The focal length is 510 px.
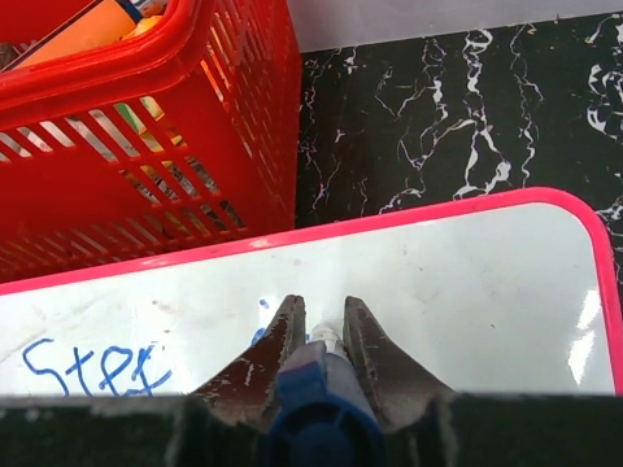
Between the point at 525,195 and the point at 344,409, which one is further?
the point at 525,195

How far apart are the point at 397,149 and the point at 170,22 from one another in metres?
0.281

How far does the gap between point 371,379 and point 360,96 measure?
0.466 metres

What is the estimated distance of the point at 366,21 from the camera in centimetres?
54.0

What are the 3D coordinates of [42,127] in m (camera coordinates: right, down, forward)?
(-0.144, -0.057, 0.279)

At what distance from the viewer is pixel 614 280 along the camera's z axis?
178 millimetres

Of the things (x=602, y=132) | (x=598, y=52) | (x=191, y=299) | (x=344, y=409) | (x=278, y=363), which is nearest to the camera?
(x=344, y=409)

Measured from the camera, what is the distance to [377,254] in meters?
0.201

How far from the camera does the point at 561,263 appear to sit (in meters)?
0.183

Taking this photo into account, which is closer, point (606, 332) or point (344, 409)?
point (344, 409)

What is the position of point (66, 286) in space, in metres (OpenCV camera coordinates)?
(-0.116, 0.025, 0.246)

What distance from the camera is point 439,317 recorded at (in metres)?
0.195

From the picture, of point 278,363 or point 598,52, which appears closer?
point 278,363

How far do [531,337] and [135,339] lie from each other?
17.0 cm

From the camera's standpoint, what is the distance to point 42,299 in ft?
0.814

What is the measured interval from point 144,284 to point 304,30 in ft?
1.377

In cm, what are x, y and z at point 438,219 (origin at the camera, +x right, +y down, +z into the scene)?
(4.9, -0.5, 19.4)

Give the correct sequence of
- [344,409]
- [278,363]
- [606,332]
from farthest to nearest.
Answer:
1. [606,332]
2. [278,363]
3. [344,409]

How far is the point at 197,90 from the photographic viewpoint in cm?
26.2

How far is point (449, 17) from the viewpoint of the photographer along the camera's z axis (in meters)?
0.518

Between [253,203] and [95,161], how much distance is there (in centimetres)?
10.3

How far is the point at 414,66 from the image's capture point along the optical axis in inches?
20.42

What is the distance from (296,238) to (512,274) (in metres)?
0.086
